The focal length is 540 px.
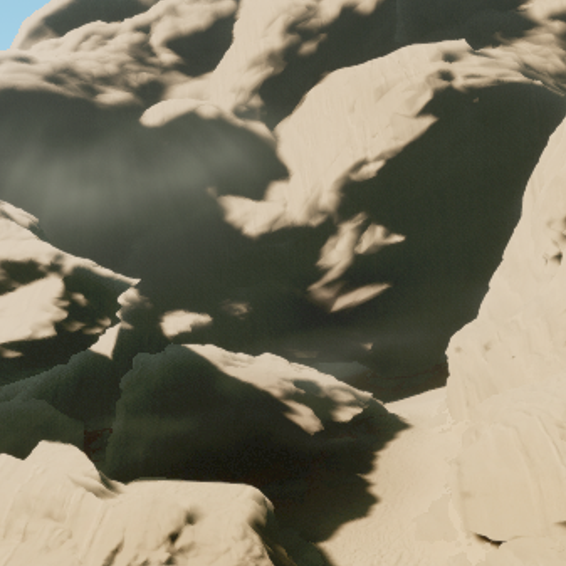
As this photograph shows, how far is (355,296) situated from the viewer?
70377mm

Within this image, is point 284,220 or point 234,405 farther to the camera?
point 284,220

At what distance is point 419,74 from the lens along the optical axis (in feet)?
240

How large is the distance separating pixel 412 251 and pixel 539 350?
3680cm

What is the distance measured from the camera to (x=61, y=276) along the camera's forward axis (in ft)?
114

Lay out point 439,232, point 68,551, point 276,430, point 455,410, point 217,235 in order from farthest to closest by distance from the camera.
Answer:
1. point 217,235
2. point 439,232
3. point 455,410
4. point 276,430
5. point 68,551

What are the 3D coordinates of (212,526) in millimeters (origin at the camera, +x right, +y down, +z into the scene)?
(-2667, 9308, 19247)

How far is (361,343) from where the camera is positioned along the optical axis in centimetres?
6831

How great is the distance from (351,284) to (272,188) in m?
18.0

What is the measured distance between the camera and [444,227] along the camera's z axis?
71.3 meters

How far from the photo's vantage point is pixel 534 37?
9043cm

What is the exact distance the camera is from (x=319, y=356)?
66497mm

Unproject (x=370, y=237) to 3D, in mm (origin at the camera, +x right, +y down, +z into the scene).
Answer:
(10541, -5175, 70958)

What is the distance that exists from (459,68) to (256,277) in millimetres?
35234

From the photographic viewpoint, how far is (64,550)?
57.4 feet

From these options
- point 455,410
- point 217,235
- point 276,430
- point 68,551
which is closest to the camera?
point 68,551

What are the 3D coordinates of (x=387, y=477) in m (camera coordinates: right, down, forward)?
(6.73, 12.82, 34.74)

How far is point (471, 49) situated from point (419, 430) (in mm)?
57651

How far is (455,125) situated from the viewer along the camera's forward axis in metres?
71.7

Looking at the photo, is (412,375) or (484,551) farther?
(412,375)

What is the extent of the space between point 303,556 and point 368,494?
8137mm

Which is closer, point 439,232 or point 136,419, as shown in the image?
point 136,419

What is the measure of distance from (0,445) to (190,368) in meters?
16.9
